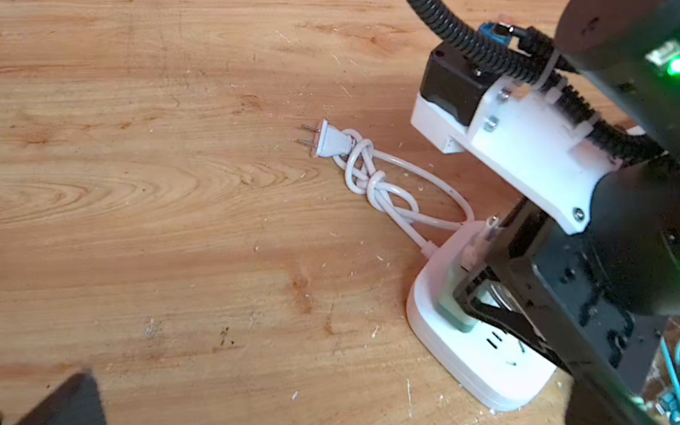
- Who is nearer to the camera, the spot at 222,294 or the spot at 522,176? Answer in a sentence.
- I'd say the spot at 522,176.
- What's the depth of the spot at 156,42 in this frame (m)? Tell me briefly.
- About 0.478 m.
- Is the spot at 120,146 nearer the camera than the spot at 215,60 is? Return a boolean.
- True
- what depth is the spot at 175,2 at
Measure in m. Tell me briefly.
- 0.512 m from the camera.
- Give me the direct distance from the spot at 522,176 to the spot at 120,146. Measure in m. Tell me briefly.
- Straight line: 0.340 m.
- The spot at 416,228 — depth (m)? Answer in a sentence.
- It's roughly 0.404 m from the lens.
